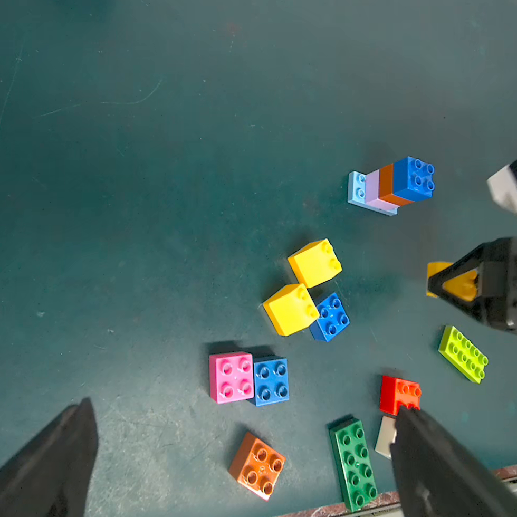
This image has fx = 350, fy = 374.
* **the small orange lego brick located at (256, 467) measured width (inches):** 1.5
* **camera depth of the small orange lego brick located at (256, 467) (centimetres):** 27.7
